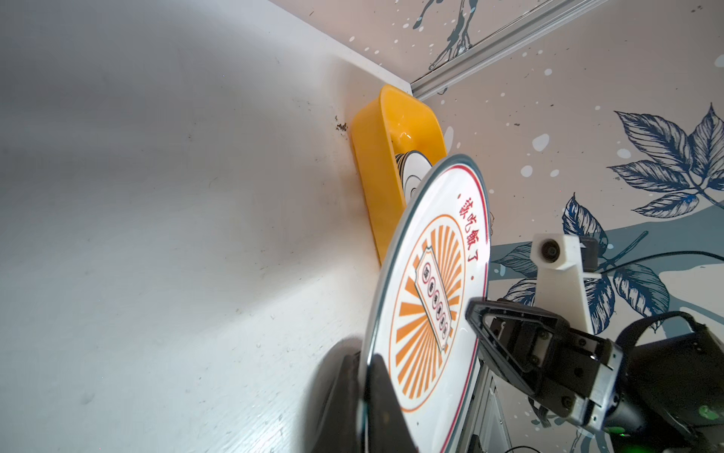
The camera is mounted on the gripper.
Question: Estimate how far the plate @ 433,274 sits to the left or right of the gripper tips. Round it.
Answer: Right: 2 in

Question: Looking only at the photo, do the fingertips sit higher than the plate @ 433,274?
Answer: No

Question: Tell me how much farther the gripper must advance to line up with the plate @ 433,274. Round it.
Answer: 2 in

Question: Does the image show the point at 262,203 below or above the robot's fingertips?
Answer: Above

